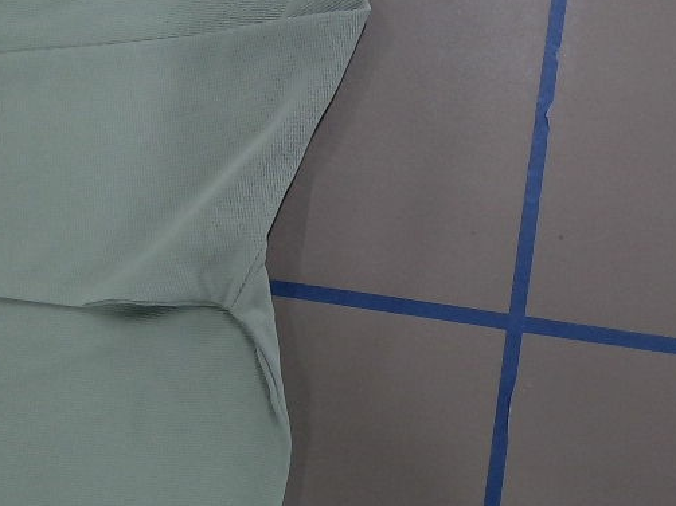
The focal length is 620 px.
[INFO] point (x=346, y=328) distance from viewpoint: 0.391 m
[INFO] point (x=614, y=10) distance from viewpoint: 0.387 m
[INFO] point (x=640, y=149) distance from viewpoint: 0.382 m
